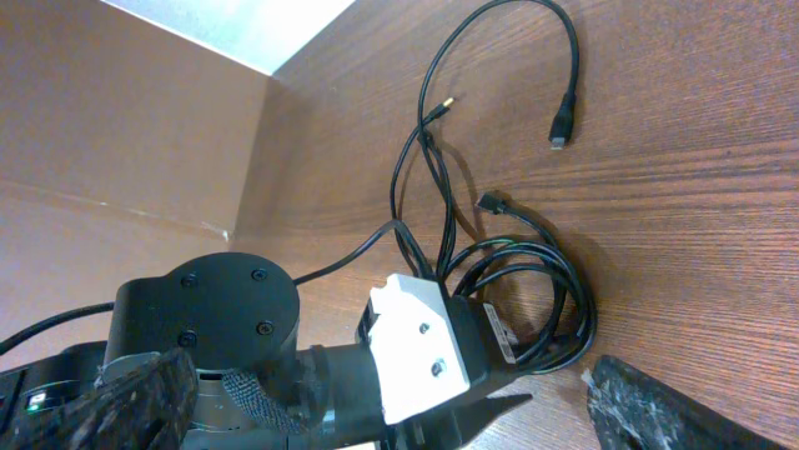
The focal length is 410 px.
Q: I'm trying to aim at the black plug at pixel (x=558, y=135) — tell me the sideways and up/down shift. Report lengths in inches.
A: right 4.9 and up 0.1
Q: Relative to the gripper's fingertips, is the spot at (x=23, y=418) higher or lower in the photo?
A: lower
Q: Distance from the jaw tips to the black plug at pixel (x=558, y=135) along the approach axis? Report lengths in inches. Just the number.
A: 9.5
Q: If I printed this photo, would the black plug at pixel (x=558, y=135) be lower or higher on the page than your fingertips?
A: higher
